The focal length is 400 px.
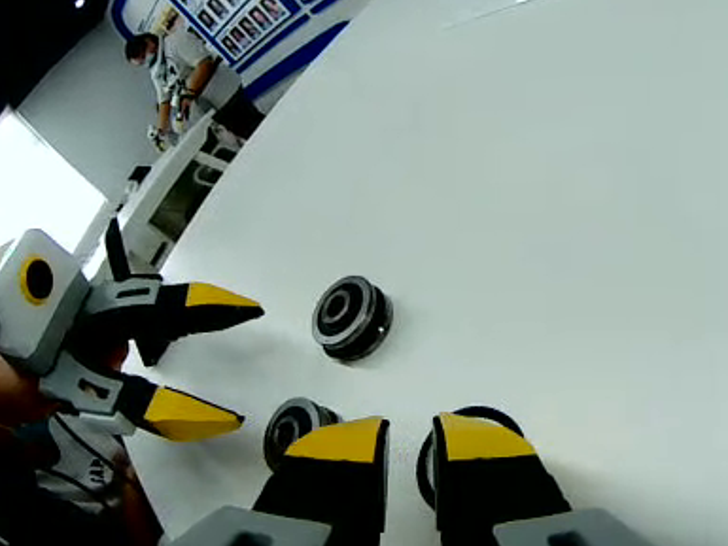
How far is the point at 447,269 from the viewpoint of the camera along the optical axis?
0.198m

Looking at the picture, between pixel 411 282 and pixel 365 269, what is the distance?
0.041 m

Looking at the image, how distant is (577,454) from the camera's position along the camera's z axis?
110 mm

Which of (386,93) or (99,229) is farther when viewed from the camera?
(99,229)

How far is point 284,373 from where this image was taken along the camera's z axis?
0.239 meters

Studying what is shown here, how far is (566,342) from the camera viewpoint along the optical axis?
13.5 cm

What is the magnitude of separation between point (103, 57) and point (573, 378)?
493.3cm

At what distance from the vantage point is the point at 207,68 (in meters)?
1.906

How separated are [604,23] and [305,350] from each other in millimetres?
318

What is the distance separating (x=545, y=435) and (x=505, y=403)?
21mm

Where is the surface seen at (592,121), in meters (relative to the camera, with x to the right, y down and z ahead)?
(0.124, -0.081, 0.181)

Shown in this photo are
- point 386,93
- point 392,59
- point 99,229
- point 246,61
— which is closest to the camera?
point 386,93

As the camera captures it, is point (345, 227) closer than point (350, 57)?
Yes

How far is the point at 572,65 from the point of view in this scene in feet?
0.716

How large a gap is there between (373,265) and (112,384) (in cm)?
16.9

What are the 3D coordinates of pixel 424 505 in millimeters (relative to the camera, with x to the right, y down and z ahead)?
(21, 91, 136)

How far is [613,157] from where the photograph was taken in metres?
0.161

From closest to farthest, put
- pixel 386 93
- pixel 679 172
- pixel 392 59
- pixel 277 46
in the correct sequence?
1. pixel 679 172
2. pixel 386 93
3. pixel 392 59
4. pixel 277 46

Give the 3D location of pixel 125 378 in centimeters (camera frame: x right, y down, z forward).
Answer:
(-13.1, 6.0, 18.6)

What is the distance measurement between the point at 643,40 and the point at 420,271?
0.705ft

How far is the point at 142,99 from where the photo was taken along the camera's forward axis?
359.4cm

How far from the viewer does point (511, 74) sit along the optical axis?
10.19 inches

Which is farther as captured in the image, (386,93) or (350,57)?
(350,57)
